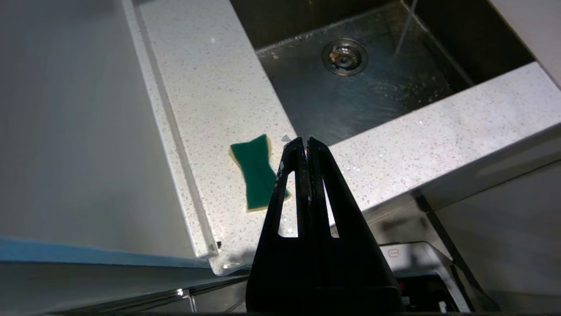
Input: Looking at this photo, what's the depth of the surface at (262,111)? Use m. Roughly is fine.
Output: About 0.42 m.
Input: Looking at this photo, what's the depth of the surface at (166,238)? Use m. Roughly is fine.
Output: About 0.25 m.
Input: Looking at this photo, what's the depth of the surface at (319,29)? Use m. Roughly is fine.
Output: About 0.76 m.
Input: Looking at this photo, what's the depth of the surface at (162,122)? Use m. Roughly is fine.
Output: About 0.37 m.
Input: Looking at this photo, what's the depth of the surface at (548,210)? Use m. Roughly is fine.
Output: About 0.65 m.
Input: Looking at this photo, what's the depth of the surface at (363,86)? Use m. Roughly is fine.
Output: About 0.70 m.
